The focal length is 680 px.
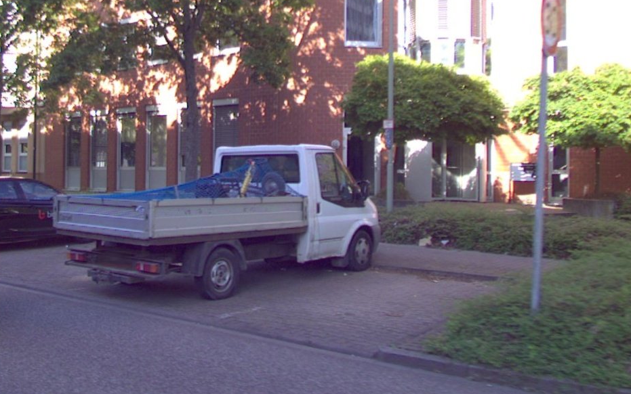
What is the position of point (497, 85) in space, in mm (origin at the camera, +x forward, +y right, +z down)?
(17726, 4525, -2746)

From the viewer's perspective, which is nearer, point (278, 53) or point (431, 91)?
point (431, 91)

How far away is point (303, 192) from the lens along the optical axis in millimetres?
9357

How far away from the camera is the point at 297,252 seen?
9.94m

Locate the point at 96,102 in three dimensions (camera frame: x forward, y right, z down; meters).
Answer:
(26.88, -9.03, -3.78)

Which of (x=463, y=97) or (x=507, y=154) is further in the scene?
(x=507, y=154)

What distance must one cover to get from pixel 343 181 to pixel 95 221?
4059 millimetres

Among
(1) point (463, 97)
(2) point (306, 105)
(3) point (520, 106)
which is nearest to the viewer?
(1) point (463, 97)

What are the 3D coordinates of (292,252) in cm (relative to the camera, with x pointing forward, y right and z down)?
(1023, -37, 81)

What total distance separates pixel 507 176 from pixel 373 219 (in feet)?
43.0

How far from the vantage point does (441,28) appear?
841 inches

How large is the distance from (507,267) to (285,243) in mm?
3242

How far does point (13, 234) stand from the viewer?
18.4 ft

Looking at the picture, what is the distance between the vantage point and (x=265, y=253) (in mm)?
9566

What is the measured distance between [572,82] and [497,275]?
33.2 ft

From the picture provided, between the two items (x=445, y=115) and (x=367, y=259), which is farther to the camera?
(x=445, y=115)

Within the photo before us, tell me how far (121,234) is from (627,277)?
5021 mm

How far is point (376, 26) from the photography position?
22.2 metres

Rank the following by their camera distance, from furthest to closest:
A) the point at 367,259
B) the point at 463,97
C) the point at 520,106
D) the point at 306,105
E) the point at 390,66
the point at 306,105
the point at 520,106
the point at 390,66
the point at 463,97
the point at 367,259

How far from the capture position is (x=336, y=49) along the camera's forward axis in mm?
21728

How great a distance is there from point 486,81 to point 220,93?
9.47m

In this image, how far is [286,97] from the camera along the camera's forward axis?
2172 centimetres

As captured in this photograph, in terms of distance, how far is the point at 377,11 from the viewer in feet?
76.2
